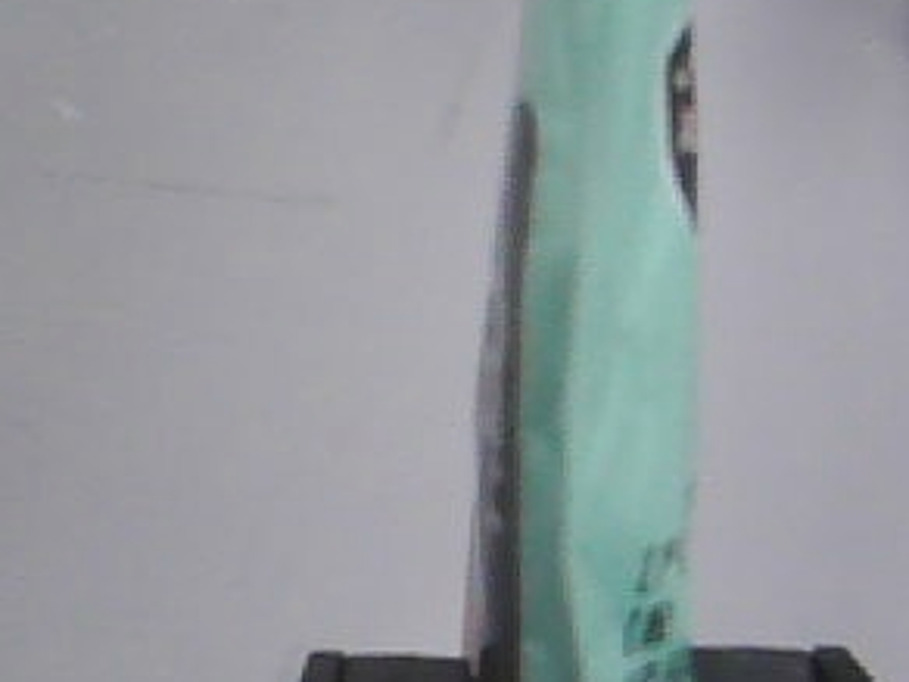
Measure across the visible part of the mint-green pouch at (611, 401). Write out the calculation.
Real size ≈ 1.6 cm
Edges: (483, 400), (694, 402)
Size in the image = √((694 − 483)² + (402 − 400)²) = 211 px
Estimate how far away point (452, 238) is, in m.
1.773
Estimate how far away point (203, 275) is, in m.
1.687
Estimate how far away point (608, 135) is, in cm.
10.7
